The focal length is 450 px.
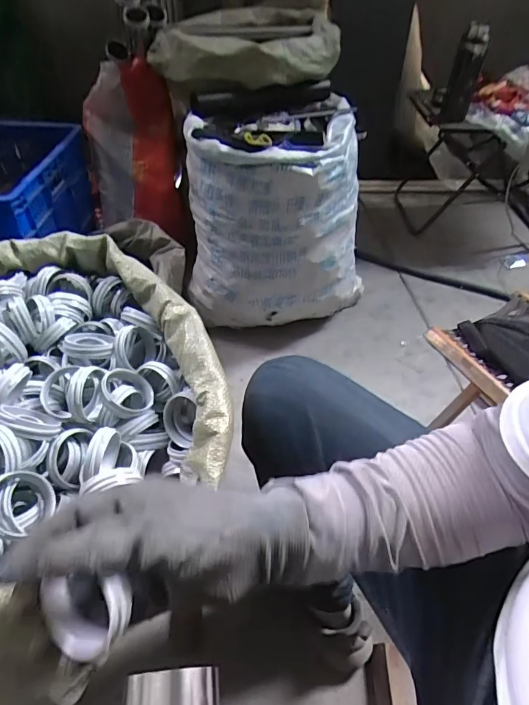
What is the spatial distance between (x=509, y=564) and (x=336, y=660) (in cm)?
43.4

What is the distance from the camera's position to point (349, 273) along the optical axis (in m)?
1.174

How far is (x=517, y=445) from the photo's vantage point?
331mm

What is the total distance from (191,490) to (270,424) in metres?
0.203

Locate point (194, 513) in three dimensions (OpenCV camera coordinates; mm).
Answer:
(-43, 100, 279)

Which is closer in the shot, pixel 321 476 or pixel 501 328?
pixel 321 476

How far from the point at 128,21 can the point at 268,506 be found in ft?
4.450

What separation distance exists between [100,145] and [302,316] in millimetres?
790

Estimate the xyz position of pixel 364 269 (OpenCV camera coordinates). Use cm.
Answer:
(31.5, -26.3, 142.3)

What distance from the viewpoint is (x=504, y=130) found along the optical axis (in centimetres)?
122.6

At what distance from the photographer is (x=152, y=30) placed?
1.170 metres

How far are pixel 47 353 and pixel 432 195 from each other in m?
1.722

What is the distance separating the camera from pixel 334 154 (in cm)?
91.9

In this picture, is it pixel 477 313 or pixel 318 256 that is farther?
pixel 477 313

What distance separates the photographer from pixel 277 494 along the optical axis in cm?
31.1

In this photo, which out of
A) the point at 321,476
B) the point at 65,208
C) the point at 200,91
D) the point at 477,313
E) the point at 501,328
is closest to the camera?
the point at 321,476

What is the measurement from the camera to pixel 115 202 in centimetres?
137.4

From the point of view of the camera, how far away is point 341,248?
108.9 centimetres

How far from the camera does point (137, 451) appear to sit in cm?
48.0

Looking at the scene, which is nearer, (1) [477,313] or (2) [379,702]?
(2) [379,702]

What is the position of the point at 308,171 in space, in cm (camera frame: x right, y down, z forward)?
(8.8, -36.5, 91.4)

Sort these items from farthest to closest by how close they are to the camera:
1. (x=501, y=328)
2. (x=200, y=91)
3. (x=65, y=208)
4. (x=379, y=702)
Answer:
(x=65, y=208)
(x=200, y=91)
(x=501, y=328)
(x=379, y=702)

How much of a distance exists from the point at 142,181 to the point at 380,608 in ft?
3.910
